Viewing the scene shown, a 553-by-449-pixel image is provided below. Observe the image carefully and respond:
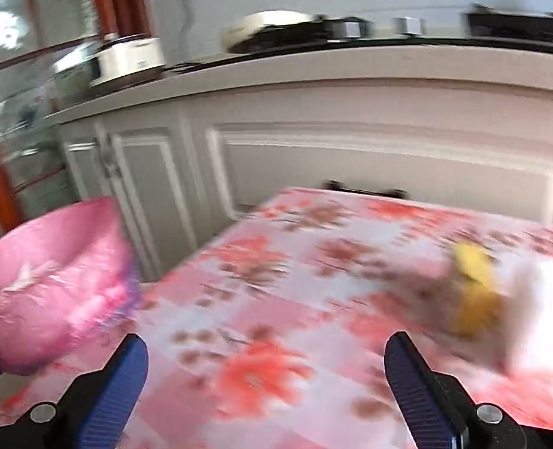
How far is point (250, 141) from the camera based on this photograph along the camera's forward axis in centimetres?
63.3

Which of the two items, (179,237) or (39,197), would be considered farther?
(39,197)

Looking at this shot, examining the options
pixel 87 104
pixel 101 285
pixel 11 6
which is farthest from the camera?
pixel 11 6

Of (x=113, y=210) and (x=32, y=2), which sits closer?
(x=113, y=210)

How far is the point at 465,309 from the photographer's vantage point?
0.24m

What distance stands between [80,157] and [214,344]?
1054 millimetres

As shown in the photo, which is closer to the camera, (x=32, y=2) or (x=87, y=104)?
(x=87, y=104)

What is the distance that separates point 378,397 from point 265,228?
28.1 centimetres

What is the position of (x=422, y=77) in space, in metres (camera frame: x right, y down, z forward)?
(0.171, -0.174, 0.385)

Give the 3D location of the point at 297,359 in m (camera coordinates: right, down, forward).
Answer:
(0.017, 0.102, 0.266)

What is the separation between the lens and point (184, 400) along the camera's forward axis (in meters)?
0.24

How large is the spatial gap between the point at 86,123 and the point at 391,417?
3.498 ft

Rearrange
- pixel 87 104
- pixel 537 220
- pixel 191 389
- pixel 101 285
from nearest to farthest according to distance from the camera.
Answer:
1. pixel 191 389
2. pixel 101 285
3. pixel 537 220
4. pixel 87 104

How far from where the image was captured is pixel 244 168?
2.216ft

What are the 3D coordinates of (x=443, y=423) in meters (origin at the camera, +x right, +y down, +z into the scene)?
(0.039, 0.045, 0.069)

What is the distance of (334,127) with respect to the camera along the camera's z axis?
1.714 feet

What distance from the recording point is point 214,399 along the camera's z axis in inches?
9.58

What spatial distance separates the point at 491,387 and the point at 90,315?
353 millimetres

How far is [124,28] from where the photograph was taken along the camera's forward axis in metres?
1.39

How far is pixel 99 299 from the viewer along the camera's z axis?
0.34 metres

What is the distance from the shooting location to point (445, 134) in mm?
425

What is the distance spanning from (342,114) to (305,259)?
23.4 cm

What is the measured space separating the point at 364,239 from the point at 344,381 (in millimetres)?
198
